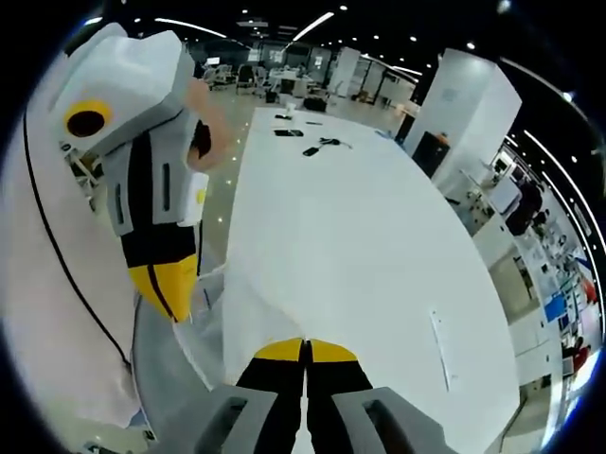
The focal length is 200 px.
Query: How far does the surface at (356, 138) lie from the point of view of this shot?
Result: About 4.0 ft
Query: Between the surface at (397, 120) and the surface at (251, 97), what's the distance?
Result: About 14.3 ft
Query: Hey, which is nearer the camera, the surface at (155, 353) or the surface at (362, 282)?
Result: The surface at (155, 353)
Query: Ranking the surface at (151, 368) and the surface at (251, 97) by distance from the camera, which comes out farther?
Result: The surface at (251, 97)
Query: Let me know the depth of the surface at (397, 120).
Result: About 15.7 ft
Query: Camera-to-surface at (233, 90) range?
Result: About 15.1 ft
